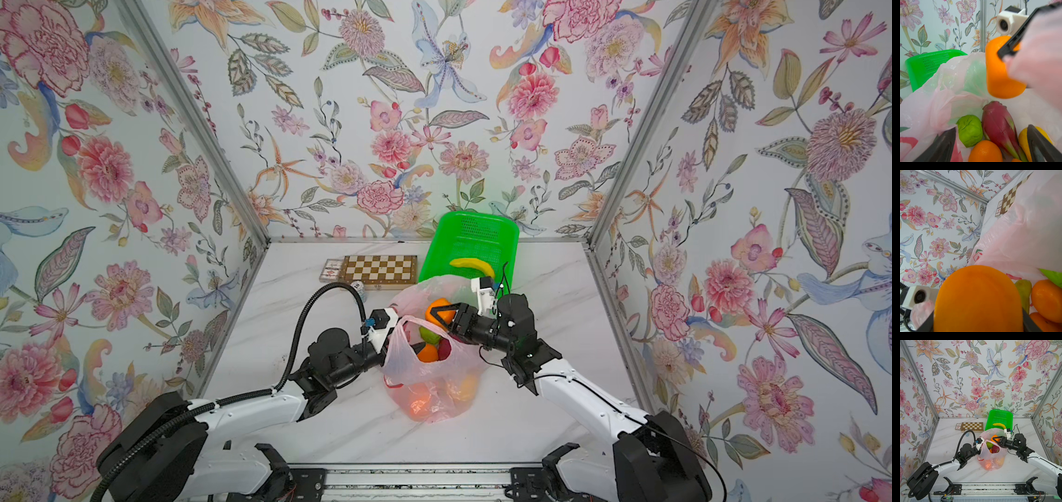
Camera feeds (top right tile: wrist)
- Side of the scaly magenta dragon fruit seen at <998, 123> with respect to the end effector: left or right? Format: JSON
- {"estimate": "right"}
- Give the depth of the creased green fruit seen at <970, 130> relative to the camera. Answer in inches. Format: JSON
- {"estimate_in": 8.1}
- How far to the side of the end effector does the creased green fruit seen at <970, 130> lie, in inches? Format: JSON Positive means right.
- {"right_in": -1.8}
- The scaly magenta dragon fruit seen at <998, 123>: still ahead of the fingertips after they advance 2 inches in the direction they face? Format: JSON
- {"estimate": true}
